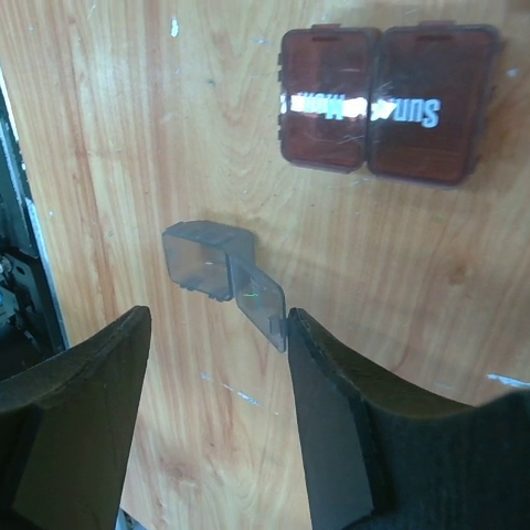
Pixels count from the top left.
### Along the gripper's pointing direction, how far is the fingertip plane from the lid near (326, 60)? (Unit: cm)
Still 3.7 cm.

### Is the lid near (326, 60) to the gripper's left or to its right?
Right!

